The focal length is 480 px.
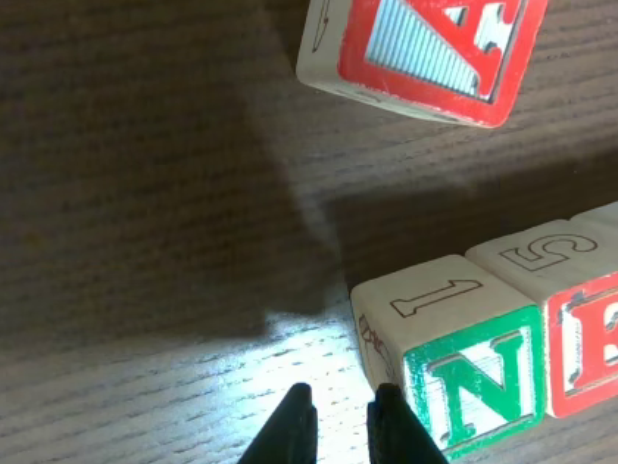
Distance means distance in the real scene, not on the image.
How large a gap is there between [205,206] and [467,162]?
0.196 ft

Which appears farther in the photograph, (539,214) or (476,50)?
(539,214)

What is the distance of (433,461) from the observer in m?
0.063

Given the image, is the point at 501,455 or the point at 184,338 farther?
the point at 501,455

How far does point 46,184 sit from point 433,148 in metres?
0.079

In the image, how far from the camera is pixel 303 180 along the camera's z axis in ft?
0.335

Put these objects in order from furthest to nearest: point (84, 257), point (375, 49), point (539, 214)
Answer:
point (539, 214) > point (84, 257) > point (375, 49)

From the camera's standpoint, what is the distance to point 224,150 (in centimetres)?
9.7

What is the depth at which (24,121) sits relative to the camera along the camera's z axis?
8.8 cm

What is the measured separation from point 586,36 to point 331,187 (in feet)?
0.230

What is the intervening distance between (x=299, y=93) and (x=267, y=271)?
0.038 m

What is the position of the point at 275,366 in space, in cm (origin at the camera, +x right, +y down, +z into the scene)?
(-0.8, 3.1, 11.2)

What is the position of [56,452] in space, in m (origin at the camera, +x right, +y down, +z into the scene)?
(-0.055, 0.048, 0.106)

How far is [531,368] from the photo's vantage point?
90 mm

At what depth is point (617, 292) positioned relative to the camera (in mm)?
91

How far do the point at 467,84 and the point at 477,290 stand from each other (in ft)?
0.141

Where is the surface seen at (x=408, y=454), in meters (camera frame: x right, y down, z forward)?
(0.014, 0.031, 0.066)

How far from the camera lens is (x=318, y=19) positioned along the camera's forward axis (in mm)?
82

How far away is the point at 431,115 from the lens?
0.264 ft

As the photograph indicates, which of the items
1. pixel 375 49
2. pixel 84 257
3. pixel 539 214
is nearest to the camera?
pixel 375 49

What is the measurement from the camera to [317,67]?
7.9 centimetres

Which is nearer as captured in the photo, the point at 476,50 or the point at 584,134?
the point at 476,50

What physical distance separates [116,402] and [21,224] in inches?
1.68
